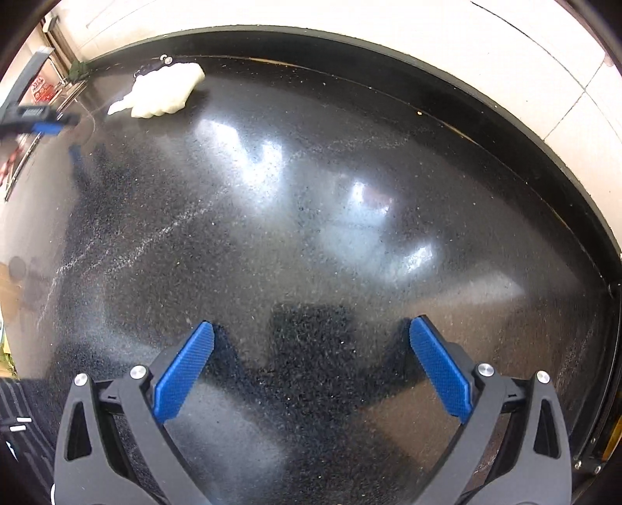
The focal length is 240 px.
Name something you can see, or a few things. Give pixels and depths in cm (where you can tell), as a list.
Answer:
- worktop (311,241): 13.6 cm
- pale tiled wall (467,47)
- crumpled white tissue (163,91): 15.3 cm

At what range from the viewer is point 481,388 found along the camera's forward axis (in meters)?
0.057

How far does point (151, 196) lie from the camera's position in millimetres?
146

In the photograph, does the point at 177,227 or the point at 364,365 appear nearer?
the point at 364,365

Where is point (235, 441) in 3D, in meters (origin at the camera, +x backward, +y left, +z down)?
(-0.100, 0.045, 0.107)

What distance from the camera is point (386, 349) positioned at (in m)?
0.118

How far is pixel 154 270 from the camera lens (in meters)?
0.129

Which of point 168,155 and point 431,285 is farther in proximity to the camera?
point 168,155

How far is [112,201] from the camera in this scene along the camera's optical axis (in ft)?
0.481

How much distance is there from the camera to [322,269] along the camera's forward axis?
0.430ft

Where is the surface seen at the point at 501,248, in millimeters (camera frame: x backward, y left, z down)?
(-135, -138, -4)

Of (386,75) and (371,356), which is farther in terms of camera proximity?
(386,75)

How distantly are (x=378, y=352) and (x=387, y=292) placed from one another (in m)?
0.034

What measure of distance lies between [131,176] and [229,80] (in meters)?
0.140

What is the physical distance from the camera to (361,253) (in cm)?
13.4

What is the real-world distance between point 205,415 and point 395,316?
124mm

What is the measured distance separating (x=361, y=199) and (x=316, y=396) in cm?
11.8

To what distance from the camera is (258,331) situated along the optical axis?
120 millimetres
